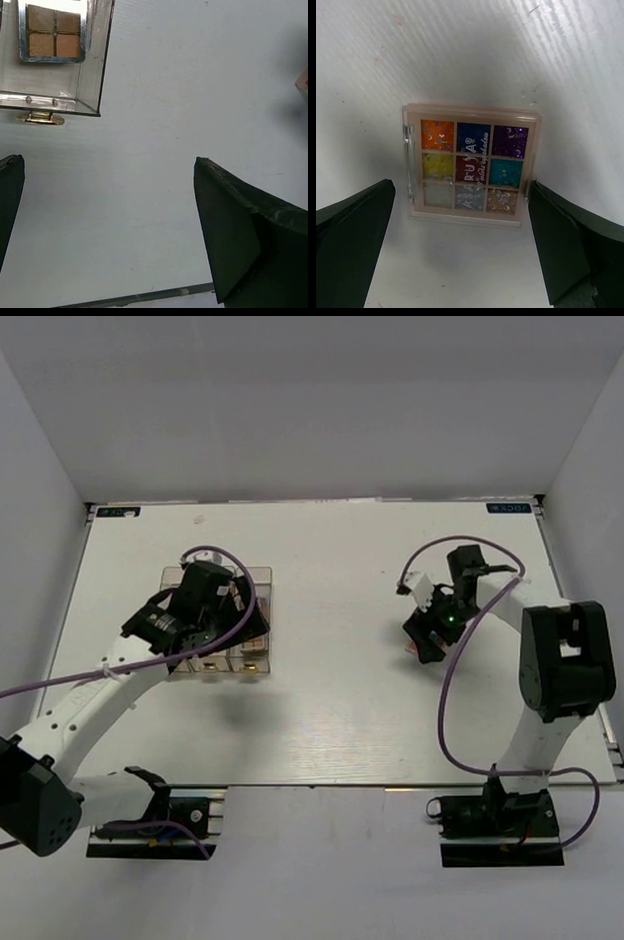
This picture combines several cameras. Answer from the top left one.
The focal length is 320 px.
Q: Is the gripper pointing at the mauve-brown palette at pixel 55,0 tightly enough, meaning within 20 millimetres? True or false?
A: false
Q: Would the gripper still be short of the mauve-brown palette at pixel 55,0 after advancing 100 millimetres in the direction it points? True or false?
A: true
